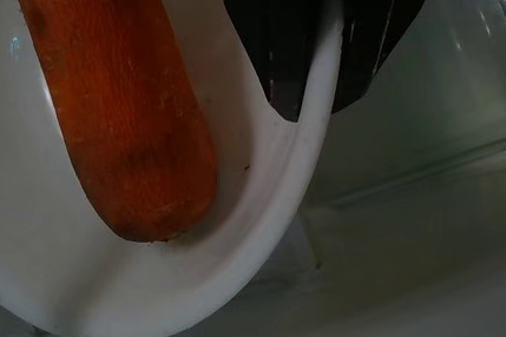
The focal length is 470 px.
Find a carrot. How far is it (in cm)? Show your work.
Location: (133, 126)
Edge pixels: (42, 71), (170, 27)
Size in the image = √((170 - 42)² + (71 - 27)²) = 135 px
True size ≈ 3.3 cm
Distance from the camera = focal length × true size / size in the image = 470 × 3.3 / 135 = 11.5 cm
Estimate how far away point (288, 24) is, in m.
0.07
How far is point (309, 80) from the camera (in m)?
0.07
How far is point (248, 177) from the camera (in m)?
0.12
